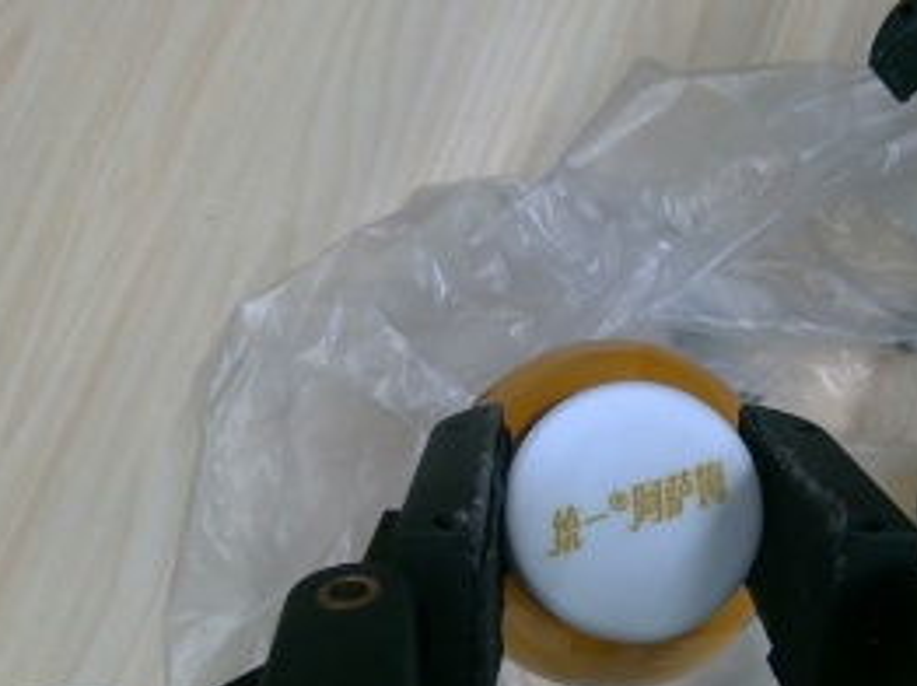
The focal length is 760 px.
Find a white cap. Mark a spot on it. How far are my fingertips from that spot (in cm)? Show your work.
Where the fingertips would meet: pixel (621, 470), depth ≈ 11.4 cm
White cap: pixel (635, 495), depth ≈ 9.1 cm
Forward = object depth - fingertip depth = 9.1 - 11.4 = -2.3 cm
Right of the fingertips ≈ 0.0 cm
Down from the fingertips ≈ 0.1 cm
Straight-line distance = sqrt(forward^2 + right^2 + down^2) = sqrt((-2.3)^2 + 0.0^2 + 0.1^2) = 2.3 cm
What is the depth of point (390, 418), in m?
0.230
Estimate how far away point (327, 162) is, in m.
0.272
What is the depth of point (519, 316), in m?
0.215
